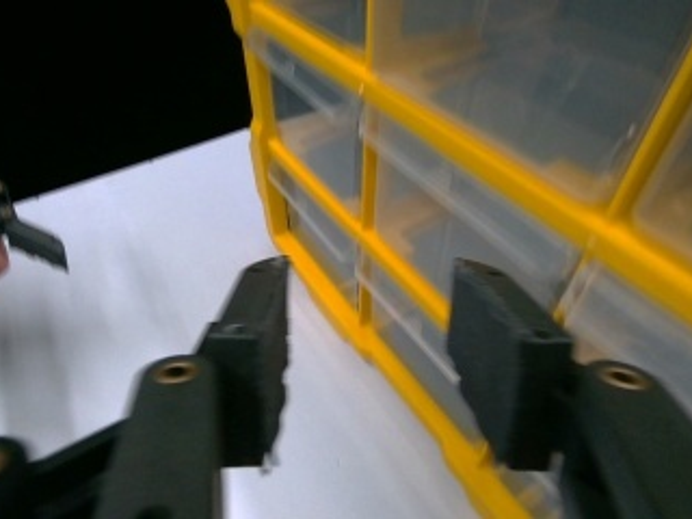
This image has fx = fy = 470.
Q: Between the surface at x=571, y=269 and the surface at x=567, y=411, which is at greater depth?
A: surface at x=571, y=269
Q: Between the surface at x=654, y=150 and the surface at x=280, y=200, which is at greater depth?
A: surface at x=280, y=200
Q: Between the surface at x=117, y=312 and the surface at x=314, y=476, which is at greater depth?
A: surface at x=117, y=312
Q: The surface at x=424, y=165 is how far from the camera (cm)?
A: 20
